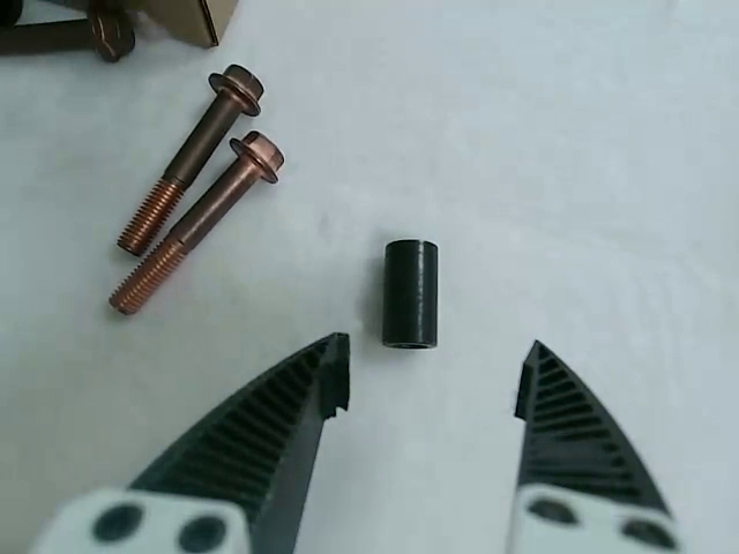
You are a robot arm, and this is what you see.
Q: What is the longest measurement of the black sleeve?
[A] 0.3 in
[B] 0.5 in
[C] 0.8 in
[D] 1.4 in
A: [D] 1.4 in
Q: In the real world, how wide is the black sleeve?
A: 0.7 in
Q: Estimate depth: the black sleeve.
[A] 1.5 in
[B] 3.1 in
[C] 6.5 in
A: [C] 6.5 in
